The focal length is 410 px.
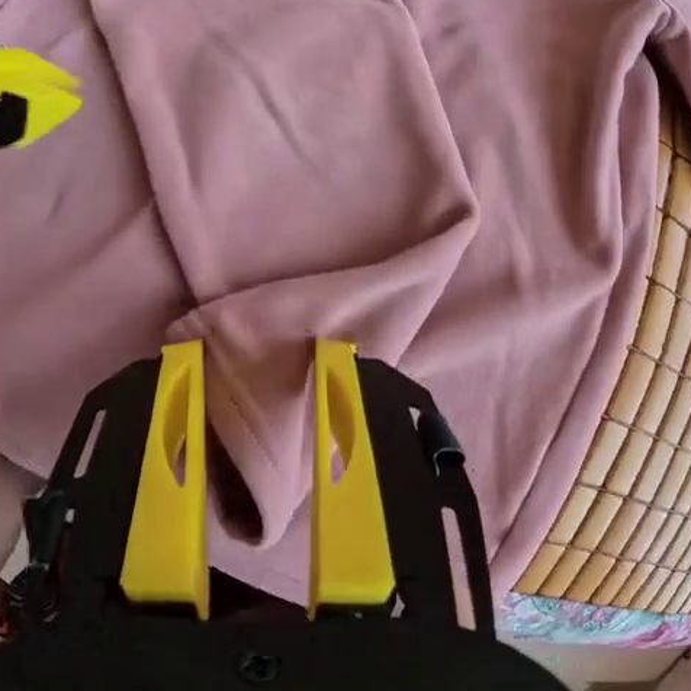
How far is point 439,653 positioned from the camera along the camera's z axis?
0.048 metres

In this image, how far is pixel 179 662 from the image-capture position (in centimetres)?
4.1

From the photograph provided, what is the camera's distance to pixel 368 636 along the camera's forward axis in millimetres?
49

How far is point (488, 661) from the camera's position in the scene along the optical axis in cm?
4.8

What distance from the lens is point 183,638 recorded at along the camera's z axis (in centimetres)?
4.4

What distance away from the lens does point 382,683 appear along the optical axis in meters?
0.044

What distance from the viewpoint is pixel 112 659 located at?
0.039 m
